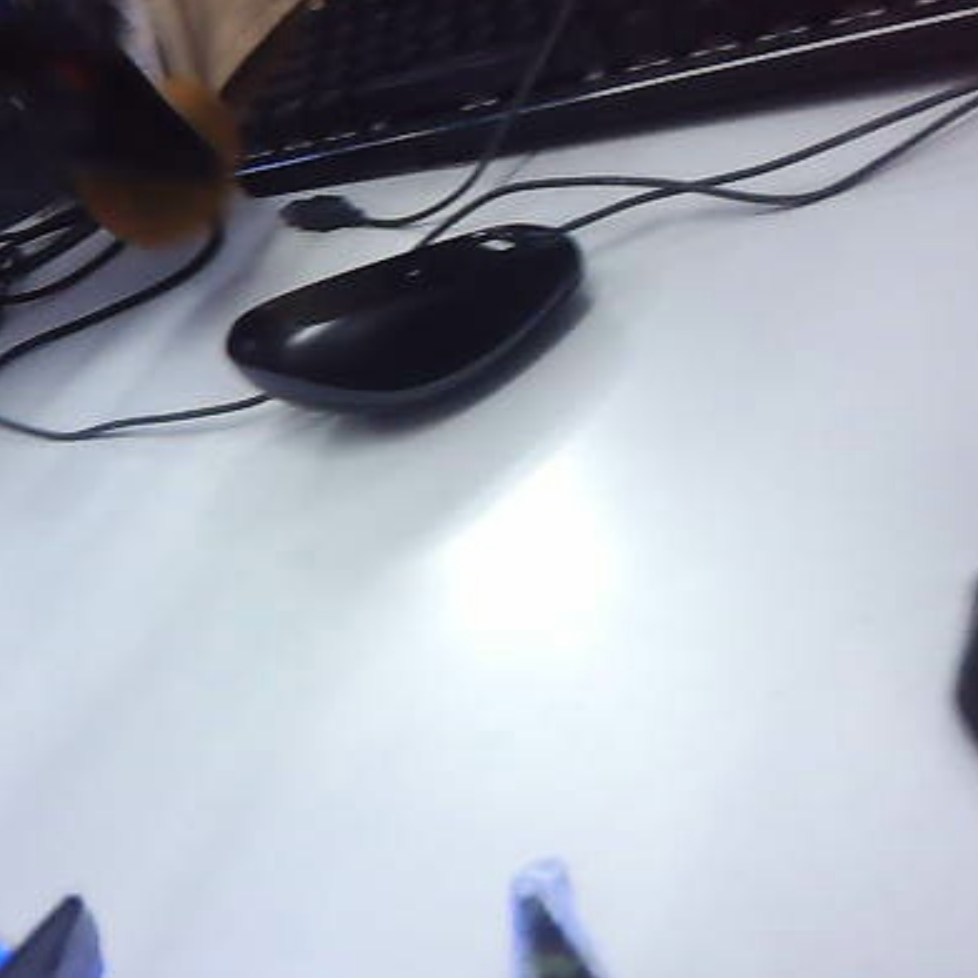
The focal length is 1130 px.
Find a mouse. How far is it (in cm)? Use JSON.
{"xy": [398, 331], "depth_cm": 32.4}
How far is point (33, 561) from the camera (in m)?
0.38
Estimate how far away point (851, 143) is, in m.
0.36
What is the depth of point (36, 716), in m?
0.32
